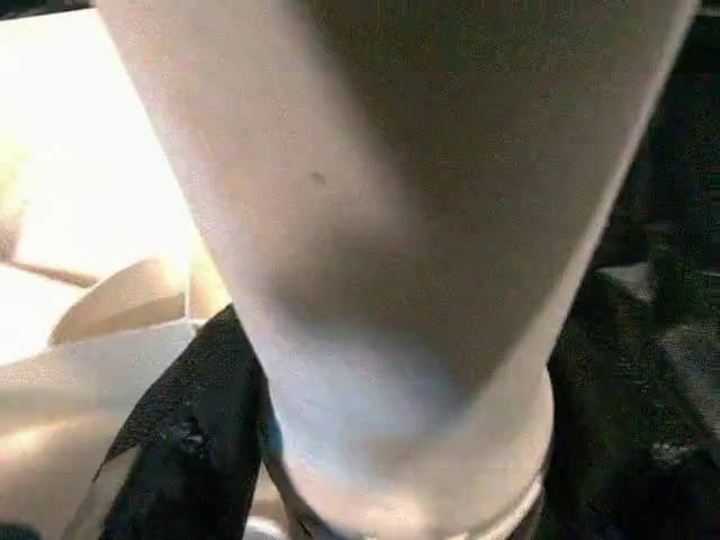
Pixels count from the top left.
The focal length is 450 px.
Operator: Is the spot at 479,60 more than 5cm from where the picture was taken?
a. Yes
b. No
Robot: b
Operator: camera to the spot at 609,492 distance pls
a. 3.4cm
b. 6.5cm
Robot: b
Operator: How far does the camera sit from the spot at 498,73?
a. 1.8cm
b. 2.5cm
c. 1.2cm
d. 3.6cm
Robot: d
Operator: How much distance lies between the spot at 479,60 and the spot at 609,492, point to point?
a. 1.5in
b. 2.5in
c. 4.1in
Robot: b
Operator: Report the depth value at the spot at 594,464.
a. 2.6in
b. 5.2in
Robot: a
